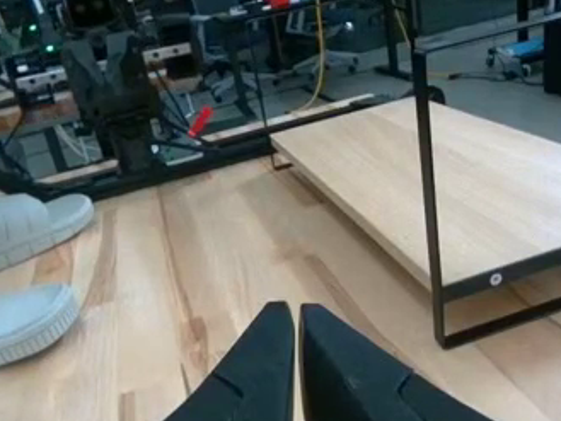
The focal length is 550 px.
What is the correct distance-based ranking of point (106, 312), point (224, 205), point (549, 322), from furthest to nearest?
point (224, 205) > point (106, 312) > point (549, 322)

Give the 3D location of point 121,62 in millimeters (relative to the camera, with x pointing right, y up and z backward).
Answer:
(-151, 141, -526)

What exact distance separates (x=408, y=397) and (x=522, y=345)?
307mm

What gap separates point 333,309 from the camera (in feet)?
1.326

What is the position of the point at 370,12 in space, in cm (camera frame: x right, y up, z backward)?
(81.1, 178.6, -511.1)

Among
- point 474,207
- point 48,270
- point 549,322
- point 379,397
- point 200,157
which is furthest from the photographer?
point 200,157

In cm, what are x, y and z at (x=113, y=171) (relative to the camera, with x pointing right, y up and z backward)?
(-23.5, 5.5, -77.2)

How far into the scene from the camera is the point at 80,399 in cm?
35.8

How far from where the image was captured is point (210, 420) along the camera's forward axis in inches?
2.45

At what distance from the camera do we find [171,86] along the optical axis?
1.865 ft

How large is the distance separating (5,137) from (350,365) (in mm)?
1813

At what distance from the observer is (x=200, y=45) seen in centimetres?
56.1

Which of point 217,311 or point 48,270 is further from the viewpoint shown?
point 48,270

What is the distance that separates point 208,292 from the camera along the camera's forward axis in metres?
0.458

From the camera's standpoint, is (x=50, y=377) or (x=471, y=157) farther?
(x=471, y=157)

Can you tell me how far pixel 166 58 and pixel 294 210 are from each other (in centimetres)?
20.0

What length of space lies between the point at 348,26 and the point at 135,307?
5002 mm

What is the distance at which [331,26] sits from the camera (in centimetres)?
505.9

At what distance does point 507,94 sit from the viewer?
388.8 cm

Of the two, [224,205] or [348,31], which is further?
[348,31]

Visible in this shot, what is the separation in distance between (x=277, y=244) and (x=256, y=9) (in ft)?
13.060

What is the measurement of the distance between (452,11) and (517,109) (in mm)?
1899

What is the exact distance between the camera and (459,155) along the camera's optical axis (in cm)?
50.6
